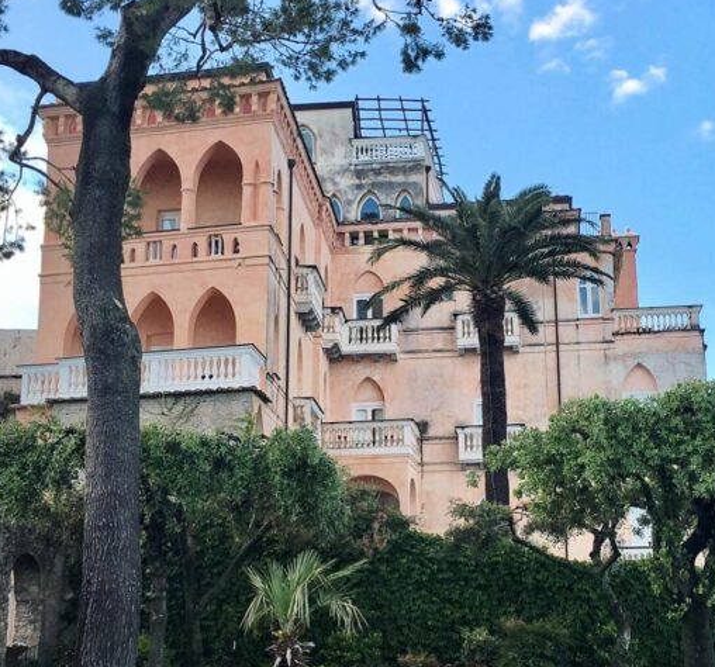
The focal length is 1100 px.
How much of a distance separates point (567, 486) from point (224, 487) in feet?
20.0

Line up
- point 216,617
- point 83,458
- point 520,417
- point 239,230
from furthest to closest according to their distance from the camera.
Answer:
point 520,417 → point 239,230 → point 216,617 → point 83,458

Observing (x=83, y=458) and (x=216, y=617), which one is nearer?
(x=83, y=458)

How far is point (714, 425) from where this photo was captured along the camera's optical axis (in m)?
14.4

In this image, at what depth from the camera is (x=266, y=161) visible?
2929 centimetres

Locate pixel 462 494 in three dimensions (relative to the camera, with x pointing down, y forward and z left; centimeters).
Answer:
(502, 3433, -326)

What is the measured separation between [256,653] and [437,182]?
90.2ft

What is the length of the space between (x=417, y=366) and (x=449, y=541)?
47.7 feet

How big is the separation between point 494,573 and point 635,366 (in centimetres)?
1536

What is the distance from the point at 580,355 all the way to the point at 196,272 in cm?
1405

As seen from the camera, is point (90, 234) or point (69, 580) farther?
point (69, 580)

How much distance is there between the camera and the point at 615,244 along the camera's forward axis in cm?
3810

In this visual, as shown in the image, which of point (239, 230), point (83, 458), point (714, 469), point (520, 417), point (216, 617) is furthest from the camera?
point (520, 417)

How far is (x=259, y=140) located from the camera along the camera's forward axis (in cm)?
2961

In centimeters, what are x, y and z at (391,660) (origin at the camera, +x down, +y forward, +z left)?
(650, 2181, -68)

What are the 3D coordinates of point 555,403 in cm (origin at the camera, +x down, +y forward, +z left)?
(228, 3617, -644)

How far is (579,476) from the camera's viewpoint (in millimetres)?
15247

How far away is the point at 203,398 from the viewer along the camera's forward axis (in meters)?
25.3

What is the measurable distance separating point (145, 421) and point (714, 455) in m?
13.8

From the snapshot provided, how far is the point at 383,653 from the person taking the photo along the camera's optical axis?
71.8 ft

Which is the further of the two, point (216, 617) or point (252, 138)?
point (252, 138)

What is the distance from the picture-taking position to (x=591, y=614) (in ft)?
72.0

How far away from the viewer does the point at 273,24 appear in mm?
15119
